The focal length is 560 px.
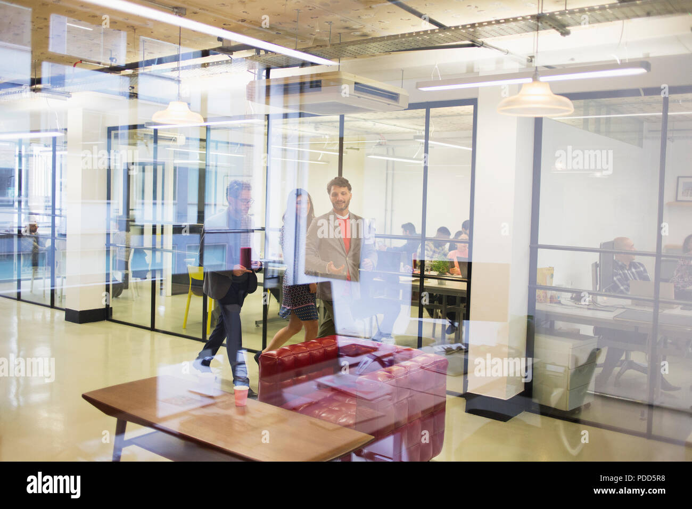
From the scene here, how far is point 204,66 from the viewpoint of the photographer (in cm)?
517

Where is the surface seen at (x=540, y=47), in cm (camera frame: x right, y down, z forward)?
(156, -167, 448)

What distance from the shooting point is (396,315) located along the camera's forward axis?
5008mm

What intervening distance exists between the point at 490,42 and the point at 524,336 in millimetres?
2458

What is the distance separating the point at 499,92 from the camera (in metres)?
4.46

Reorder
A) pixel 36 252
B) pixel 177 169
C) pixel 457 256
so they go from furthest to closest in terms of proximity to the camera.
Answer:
1. pixel 177 169
2. pixel 457 256
3. pixel 36 252

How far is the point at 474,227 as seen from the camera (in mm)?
4590

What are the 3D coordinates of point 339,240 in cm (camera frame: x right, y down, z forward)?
(-6, -13, 506)

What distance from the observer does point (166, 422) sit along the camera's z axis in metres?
2.56

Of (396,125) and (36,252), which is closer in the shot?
(36,252)

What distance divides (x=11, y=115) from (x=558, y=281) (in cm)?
406

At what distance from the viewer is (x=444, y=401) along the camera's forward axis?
11.5 feet

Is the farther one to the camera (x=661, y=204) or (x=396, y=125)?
(x=396, y=125)

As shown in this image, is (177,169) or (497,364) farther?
(177,169)

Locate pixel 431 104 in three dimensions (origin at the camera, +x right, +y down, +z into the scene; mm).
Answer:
(736, -1287, 4773)

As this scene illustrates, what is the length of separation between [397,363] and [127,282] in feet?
10.8

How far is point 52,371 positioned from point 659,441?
4316 mm

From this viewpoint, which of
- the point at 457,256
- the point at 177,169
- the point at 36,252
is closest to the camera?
the point at 36,252

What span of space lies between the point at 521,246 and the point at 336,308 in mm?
1664

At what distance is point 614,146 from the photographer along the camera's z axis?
4.21 meters

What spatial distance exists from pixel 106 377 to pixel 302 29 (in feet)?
10.7

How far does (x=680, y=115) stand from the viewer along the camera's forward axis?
3.92m

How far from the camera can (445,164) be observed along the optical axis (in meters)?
4.75
